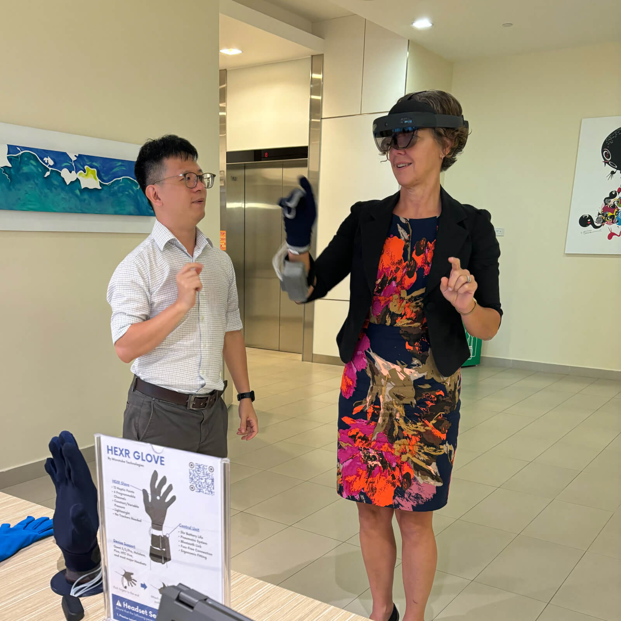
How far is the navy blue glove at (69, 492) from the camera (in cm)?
97.0
